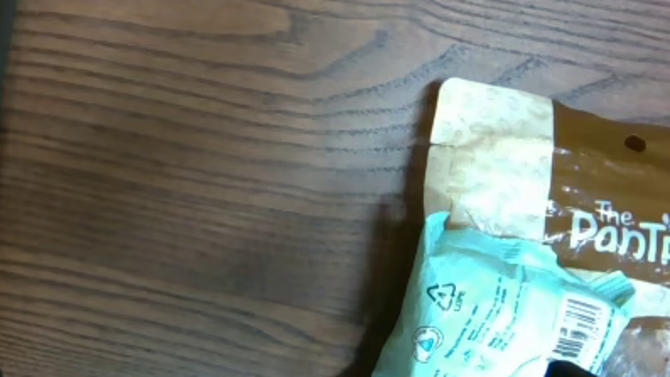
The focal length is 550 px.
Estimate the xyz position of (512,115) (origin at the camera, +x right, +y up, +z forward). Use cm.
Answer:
(6.6, 2.7, 21.8)

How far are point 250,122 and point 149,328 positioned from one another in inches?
4.00

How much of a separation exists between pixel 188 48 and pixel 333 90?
2.48 inches

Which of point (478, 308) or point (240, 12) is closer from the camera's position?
point (478, 308)

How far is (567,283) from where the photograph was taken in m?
0.199

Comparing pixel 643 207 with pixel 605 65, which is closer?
pixel 643 207

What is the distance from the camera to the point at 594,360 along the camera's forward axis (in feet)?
0.656

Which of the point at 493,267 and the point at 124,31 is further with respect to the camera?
the point at 124,31

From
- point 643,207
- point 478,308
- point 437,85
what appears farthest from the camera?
point 437,85

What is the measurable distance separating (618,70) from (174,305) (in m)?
0.208

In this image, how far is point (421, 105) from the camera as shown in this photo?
0.233 meters

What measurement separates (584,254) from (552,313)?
28 millimetres

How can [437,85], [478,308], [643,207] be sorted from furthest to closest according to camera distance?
[437,85] → [643,207] → [478,308]

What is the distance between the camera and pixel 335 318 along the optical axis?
24.0 cm

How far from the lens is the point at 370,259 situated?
238mm

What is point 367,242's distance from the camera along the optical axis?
23.7 cm

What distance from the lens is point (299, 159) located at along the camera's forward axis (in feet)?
0.760

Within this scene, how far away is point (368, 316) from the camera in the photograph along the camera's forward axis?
9.47 inches

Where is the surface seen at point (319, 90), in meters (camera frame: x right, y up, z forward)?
(-0.007, 0.041, 0.229)

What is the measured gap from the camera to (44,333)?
23.1cm

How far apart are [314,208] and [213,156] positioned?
0.159ft

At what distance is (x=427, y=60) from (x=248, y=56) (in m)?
0.073

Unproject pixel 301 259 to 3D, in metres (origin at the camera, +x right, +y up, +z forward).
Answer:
(-0.015, -0.030, 0.236)
